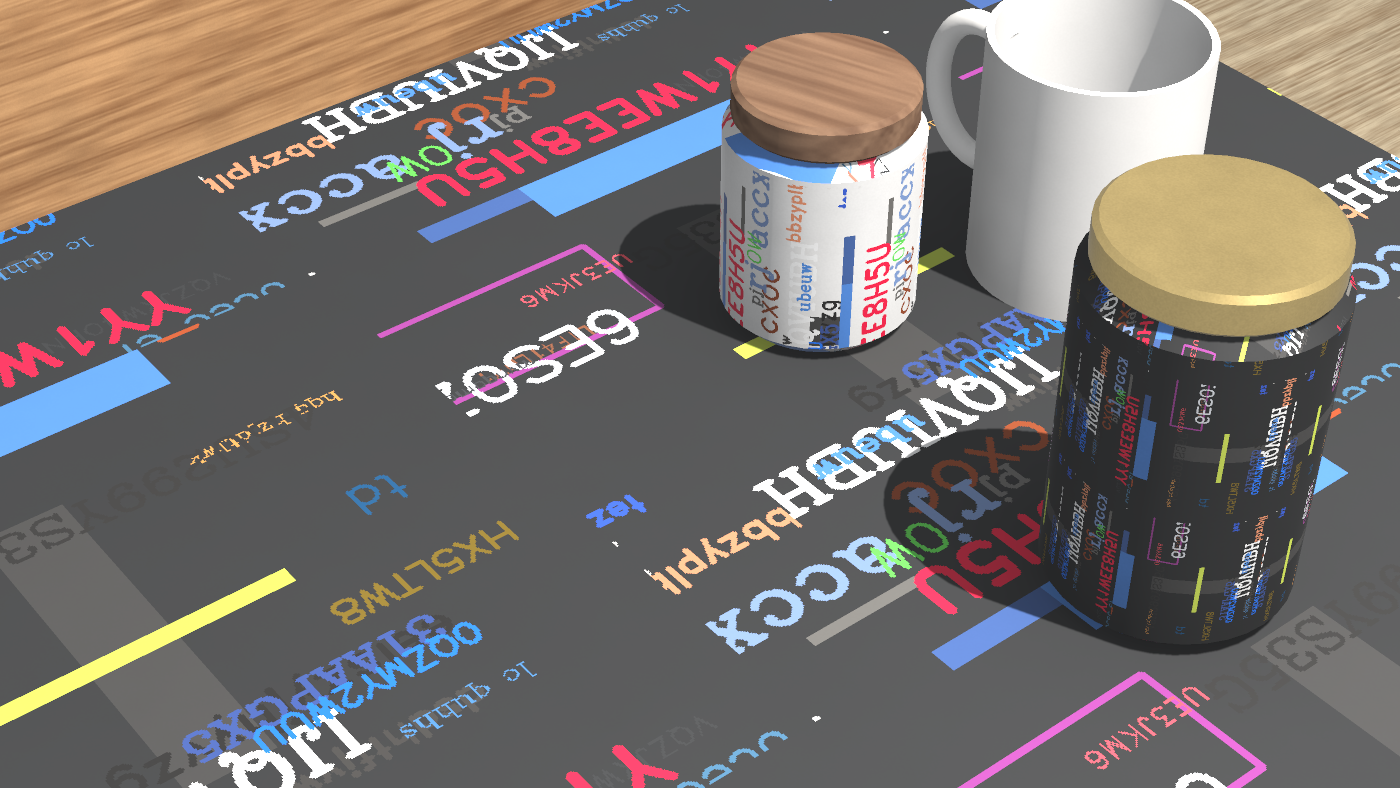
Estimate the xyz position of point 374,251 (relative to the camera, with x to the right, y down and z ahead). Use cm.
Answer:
(-12.9, -5.7, 94.9)

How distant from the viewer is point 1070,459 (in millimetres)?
758

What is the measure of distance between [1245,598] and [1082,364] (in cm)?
9.8

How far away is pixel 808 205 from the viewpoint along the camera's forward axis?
0.852m

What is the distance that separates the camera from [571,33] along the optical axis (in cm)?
108.2

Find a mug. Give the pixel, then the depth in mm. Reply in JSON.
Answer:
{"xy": [1066, 129], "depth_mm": 864}

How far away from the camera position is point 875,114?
0.844 m

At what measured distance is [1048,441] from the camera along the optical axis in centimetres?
86.0

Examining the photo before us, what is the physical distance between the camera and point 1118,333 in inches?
28.03

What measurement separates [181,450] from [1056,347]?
1.068ft

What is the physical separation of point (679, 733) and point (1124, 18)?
35.0cm

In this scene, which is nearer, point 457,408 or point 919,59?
point 457,408

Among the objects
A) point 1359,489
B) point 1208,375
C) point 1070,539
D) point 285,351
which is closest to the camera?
point 1208,375

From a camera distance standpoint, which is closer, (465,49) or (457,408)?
(457,408)

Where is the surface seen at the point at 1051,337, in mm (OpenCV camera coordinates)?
(133, -21, 908)

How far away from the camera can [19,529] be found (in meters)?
0.820

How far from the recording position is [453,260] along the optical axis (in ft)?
3.099

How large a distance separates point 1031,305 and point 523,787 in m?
0.302
